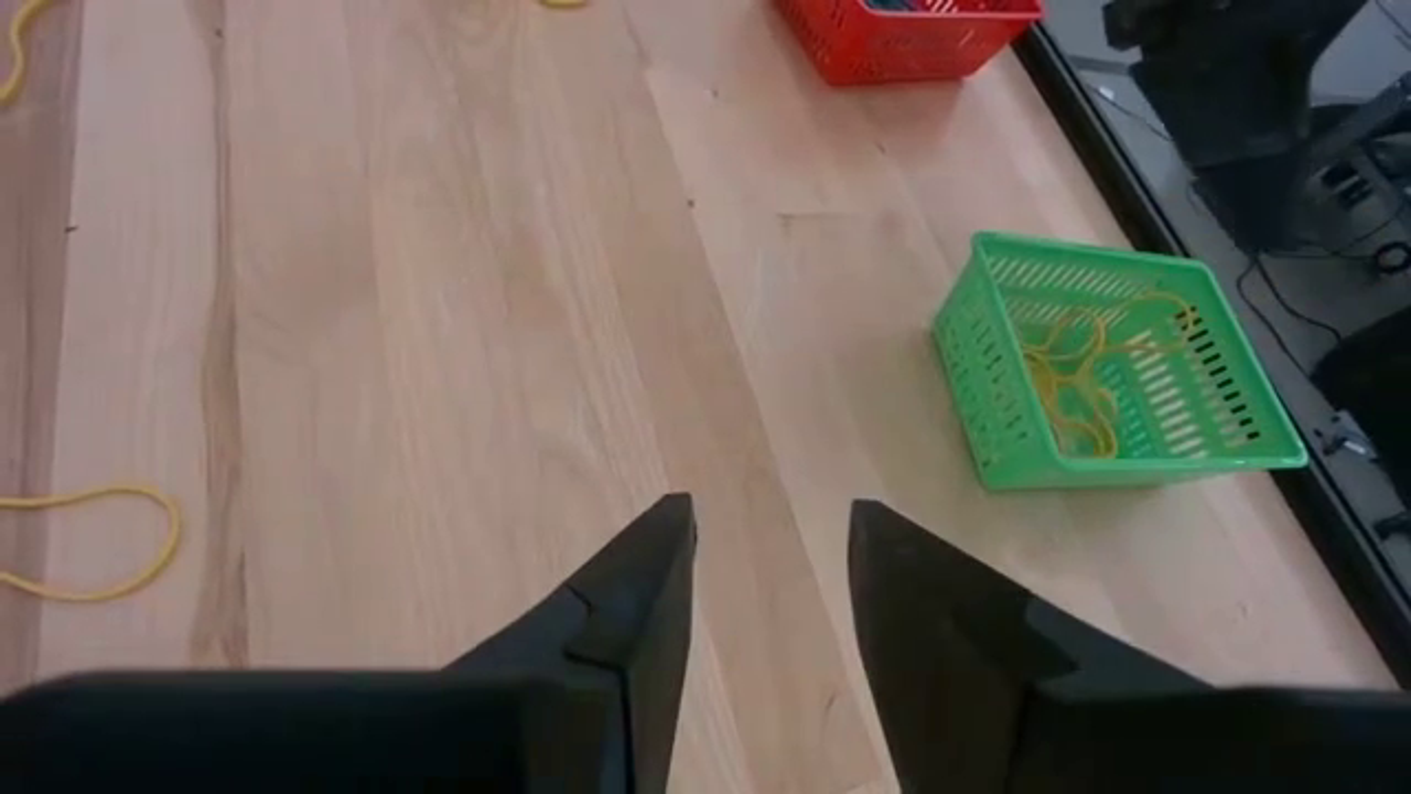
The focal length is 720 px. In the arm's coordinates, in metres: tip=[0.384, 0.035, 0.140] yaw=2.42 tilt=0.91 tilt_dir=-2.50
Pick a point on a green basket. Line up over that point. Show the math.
Green basket: pixel (1202, 426)
Where the gripper would land: (621, 677)
Gap right in the picture ≈ 0.283 m
Gap up in the picture ≈ 0.130 m
Picture right, in the arm's axes = (cos(yaw), sin(yaw)) = (cos(2.42), sin(2.42)) = (-0.751, 0.661)
Picture up, in the arm's axes = (-sin(yaw), cos(yaw)) = (-0.661, -0.751)
Move = gap right × picture right + gap up × picture up = 0.283 × (-0.751, 0.661) + 0.130 × (-0.661, -0.751) = (-0.298, 0.089) m
Target = tip + move = (0.384, 0.035) + (-0.298, 0.089) = (0.086, 0.124) m
Length of the move = √((-0.298)² + 0.089²) = 0.311 m
Lined up before moving (within 0.02 m)? 0.311 ≥ 0.02, so no
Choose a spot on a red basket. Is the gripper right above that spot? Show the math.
Red basket: pixel (869, 45)
Where the gripper would land: (621, 677)
Gap right in the picture ≈ 0.111 m
Gap up in the picture ≈ 0.335 m
Picture right, in the arm's axes = (cos(yaw), sin(yaw)) = (cos(2.42), sin(2.42)) = (-0.751, 0.661)
Picture up, in the arm's axes = (-sin(yaw), cos(yaw)) = (-0.661, -0.751)
Move = gap right × picture right + gap up × picture up = 0.111 × (-0.751, 0.661) + 0.335 × (-0.661, -0.751) = (-0.305, -0.178) m
Target = tip + move = (0.384, 0.035) + (-0.305, -0.178) = (0.079, -0.143) m
Length of the move = √((-0.305)² + (-0.178)²) = 0.353 m
Lined up (within 0.02 m)? 0.353 ≥ 0.02, so no
